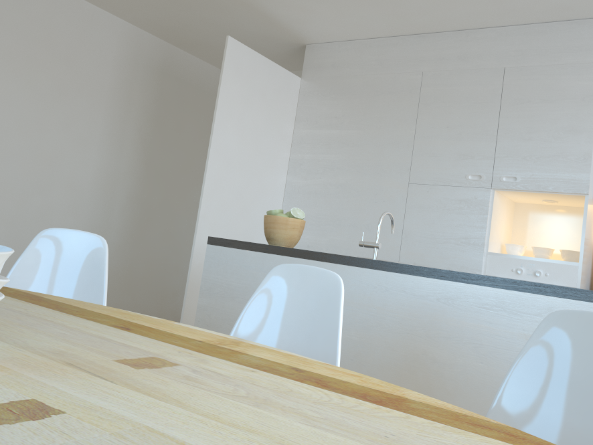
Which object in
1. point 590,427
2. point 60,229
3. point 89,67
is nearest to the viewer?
point 590,427

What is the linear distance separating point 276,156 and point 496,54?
6.03 ft

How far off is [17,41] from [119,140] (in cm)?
116

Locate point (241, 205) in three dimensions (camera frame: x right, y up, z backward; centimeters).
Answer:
(-41, 13, -450)

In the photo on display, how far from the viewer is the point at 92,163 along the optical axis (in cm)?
496

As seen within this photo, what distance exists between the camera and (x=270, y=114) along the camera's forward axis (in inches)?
185

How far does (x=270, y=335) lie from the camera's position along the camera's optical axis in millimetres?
1774

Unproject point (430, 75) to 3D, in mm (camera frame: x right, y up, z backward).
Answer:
(991, 1087, -4339)

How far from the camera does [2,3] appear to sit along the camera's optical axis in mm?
4193

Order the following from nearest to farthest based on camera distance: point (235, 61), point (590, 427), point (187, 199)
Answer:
point (590, 427)
point (235, 61)
point (187, 199)

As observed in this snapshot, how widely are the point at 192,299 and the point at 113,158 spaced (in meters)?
1.69

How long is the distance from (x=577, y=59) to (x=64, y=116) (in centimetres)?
379

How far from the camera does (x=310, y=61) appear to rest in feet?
16.3

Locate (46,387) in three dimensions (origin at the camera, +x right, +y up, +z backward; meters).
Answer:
(-0.31, -0.20, -0.74)

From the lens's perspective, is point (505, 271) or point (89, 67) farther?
point (89, 67)

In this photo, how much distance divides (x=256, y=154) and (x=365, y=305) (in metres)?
2.40

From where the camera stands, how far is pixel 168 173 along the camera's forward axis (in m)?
5.68

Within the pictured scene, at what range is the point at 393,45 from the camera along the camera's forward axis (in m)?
4.54

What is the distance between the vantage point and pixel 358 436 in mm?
726

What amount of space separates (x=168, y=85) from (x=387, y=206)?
251cm

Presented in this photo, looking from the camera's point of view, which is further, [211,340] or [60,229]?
[60,229]

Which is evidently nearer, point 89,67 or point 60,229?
point 60,229

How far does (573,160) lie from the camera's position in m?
3.73
